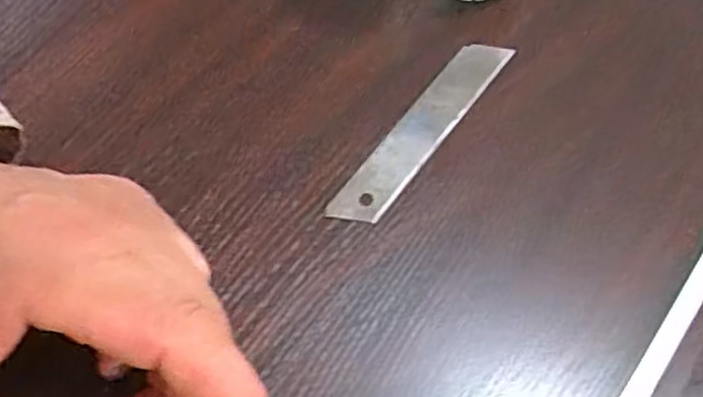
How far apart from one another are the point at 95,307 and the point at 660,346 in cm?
18.9

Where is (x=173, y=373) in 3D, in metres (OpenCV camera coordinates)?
(-0.045, 0.044, 0.193)

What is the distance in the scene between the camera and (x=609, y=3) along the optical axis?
323 millimetres

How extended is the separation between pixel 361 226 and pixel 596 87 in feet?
0.386

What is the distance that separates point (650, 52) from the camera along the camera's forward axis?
12.62 inches

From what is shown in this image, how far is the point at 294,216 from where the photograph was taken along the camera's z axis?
11.05 inches

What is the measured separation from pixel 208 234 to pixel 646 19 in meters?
0.202

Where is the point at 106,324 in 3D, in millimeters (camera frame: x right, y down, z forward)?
(-62, 32, 192)

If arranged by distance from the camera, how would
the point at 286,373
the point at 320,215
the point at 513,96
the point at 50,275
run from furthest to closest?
the point at 513,96 > the point at 320,215 > the point at 286,373 > the point at 50,275

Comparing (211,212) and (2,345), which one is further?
(211,212)

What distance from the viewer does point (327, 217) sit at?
282mm

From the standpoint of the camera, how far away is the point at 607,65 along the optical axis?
32.0cm

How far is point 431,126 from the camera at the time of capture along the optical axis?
0.989ft

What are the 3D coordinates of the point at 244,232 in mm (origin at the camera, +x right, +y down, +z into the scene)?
(-39, 12, 278)

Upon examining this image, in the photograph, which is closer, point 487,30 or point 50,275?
point 50,275

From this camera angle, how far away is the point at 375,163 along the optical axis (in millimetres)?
293

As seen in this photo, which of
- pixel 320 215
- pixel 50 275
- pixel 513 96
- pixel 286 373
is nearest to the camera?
pixel 50 275

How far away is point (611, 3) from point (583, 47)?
0.022 meters

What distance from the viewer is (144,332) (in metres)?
0.192

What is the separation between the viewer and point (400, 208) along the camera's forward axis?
0.287 meters

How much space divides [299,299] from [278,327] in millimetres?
12

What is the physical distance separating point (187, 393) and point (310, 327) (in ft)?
0.246
